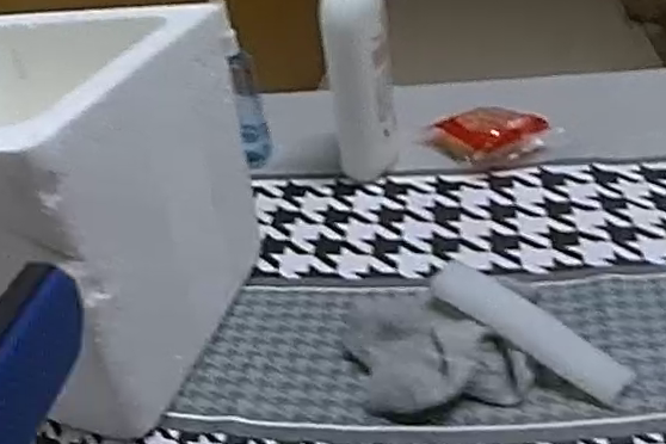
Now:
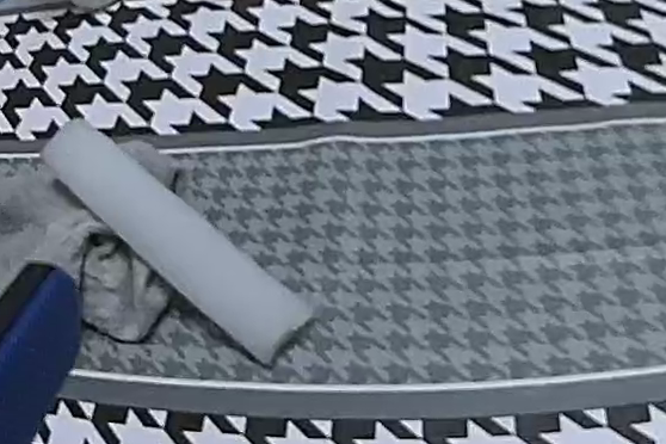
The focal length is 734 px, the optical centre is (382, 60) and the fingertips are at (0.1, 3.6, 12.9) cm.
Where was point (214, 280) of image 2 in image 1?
[575, 362]
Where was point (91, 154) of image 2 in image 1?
[472, 285]
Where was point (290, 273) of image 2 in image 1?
[610, 355]
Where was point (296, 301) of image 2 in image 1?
[626, 369]
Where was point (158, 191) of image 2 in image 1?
[530, 308]
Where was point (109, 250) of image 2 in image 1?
[491, 346]
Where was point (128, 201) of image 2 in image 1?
[508, 314]
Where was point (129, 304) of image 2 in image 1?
[510, 381]
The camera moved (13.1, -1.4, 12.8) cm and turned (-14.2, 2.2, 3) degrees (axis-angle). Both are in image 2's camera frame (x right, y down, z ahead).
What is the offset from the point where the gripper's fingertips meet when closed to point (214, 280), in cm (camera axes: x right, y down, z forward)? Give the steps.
Same point in image 1: (575, 362)
Lens distortion: too large to triangulate
Estimated depth ≈ 20.7 cm
Right of the camera ≈ -5.0 cm
Down from the camera ≈ 6.5 cm
Offset = (right, down, depth) − fingertips = (-5.0, 6.5, 20.7) − (0.1, 3.6, 12.9) = (-5.1, 2.9, 7.8) cm
Between the fingers? no
